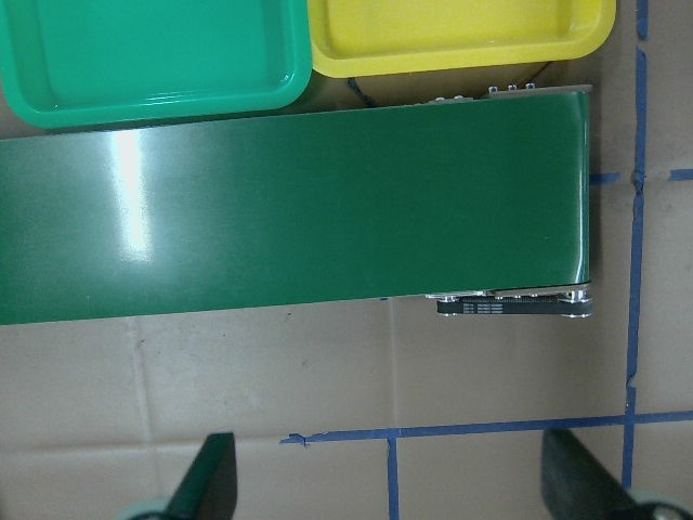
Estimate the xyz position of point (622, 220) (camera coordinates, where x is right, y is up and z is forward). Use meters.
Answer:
(0.253, 0.034, 0.470)

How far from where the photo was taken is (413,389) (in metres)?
0.50

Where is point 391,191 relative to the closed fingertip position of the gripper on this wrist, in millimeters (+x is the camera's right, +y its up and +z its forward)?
(19, 111, 234)

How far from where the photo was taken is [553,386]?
0.50 metres

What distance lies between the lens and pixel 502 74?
0.45m

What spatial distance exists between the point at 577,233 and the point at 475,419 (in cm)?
21.9

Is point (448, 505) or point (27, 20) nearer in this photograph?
point (27, 20)

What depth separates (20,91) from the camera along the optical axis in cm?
42.0

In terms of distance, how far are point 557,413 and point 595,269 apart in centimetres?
15.0

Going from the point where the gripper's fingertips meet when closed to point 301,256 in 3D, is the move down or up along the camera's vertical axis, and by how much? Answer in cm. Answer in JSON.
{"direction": "up", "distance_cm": 6.0}

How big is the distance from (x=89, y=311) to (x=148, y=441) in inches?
6.91

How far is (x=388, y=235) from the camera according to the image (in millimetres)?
399

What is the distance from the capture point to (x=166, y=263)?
40.3 cm

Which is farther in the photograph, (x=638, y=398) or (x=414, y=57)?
(x=638, y=398)

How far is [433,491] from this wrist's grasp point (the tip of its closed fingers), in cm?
40.9

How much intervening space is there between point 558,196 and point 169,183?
12.02 inches

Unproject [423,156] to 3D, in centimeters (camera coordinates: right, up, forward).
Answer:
(5.5, 7.8, 38.9)

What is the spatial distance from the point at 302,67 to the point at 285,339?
25.1 centimetres

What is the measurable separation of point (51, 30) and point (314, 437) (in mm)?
451

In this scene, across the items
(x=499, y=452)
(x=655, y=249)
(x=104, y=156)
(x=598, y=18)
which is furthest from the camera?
(x=499, y=452)

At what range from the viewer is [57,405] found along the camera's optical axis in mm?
502

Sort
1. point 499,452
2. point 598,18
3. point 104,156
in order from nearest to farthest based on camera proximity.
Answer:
point 104,156, point 598,18, point 499,452

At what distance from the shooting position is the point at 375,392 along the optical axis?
1.641 ft

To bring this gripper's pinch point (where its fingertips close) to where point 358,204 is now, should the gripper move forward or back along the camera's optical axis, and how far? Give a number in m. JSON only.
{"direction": "forward", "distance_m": 0.235}

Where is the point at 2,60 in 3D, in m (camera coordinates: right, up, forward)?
(-0.292, 0.164, 0.414)

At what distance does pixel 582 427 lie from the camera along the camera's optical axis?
50.6cm

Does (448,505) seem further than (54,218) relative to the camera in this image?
Yes
